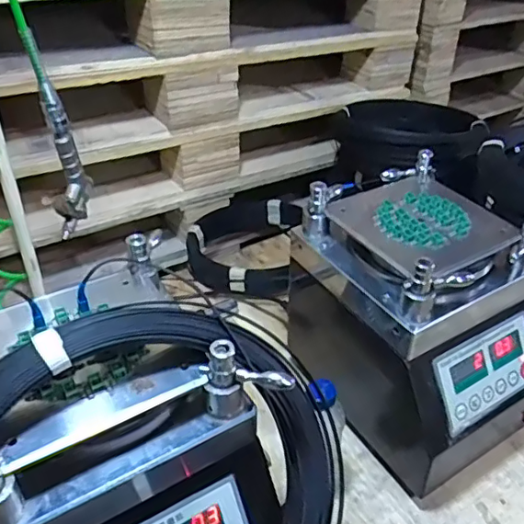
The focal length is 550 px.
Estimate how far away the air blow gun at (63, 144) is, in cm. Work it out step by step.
Endpoints: (27, 27), (66, 239)
Physical size ≈ 25.2 cm
Size in the image = √((66 − 27)² + (239 − 27)²) = 216 px
Distance = focal length × physical size ÷ size in the image = 550 × 25.2 ÷ 216 = 64.2 cm
